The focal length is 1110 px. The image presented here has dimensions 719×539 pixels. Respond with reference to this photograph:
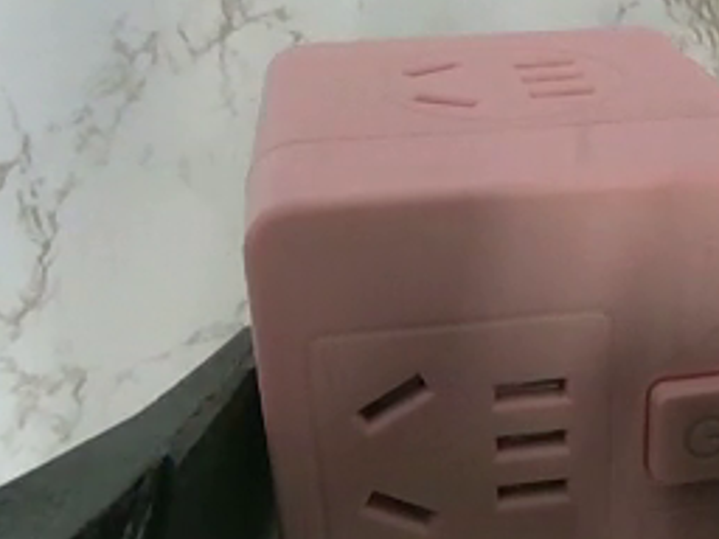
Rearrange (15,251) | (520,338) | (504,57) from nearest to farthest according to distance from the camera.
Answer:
(520,338), (504,57), (15,251)

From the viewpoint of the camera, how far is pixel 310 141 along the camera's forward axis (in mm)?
119

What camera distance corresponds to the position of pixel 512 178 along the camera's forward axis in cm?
10.4

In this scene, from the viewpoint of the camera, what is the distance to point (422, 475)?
115mm

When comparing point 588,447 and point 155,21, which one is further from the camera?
point 155,21

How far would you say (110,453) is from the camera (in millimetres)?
105

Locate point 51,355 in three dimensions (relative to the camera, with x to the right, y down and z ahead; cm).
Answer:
(-7.4, 2.1, 28.9)

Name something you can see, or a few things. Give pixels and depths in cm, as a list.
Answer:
- cube socket [523, 380]: 11.0 cm

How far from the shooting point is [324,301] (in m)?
0.106

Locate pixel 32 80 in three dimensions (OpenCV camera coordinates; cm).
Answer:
(-8.0, -4.7, 28.7)

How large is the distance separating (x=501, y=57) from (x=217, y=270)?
17.3 centimetres

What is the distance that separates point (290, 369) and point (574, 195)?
3.2 cm

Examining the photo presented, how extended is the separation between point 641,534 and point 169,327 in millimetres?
195

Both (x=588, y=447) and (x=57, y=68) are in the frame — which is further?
(x=57, y=68)

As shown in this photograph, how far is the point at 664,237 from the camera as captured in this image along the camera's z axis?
0.343 ft

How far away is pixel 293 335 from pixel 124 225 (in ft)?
0.638

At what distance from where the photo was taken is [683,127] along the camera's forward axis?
0.375 ft

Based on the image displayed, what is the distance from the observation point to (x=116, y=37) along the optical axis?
0.964ft
